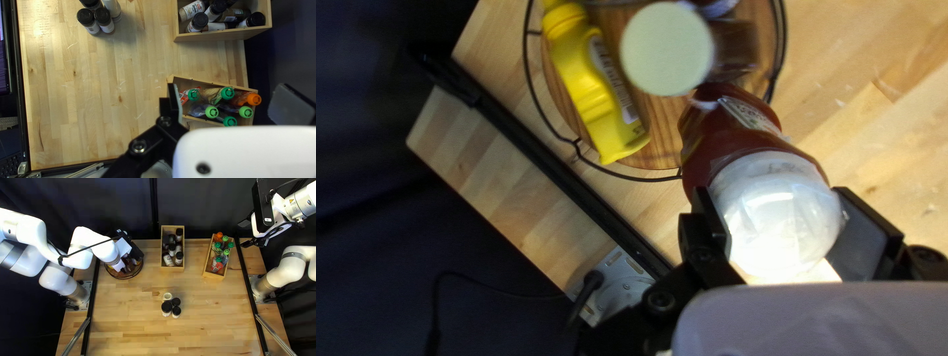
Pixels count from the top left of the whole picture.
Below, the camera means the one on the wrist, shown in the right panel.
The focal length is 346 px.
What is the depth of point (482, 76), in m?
0.415
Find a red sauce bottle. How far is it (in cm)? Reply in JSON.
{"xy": [737, 132], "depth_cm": 16.5}
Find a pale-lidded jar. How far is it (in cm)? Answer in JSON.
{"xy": [667, 49], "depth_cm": 13.8}
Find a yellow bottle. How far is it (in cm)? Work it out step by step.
Location: (596, 86)
Endpoints: (565, 87), (611, 66)
Size in the image = √((611 − 565)² + (87 − 66)²) = 51 px
Physical size ≈ 4.3 cm
Distance from the camera = focal length × physical size / size in the image = 346 × 4.3 / 51 = 29.2 cm
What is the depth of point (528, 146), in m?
0.411
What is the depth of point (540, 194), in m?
0.449
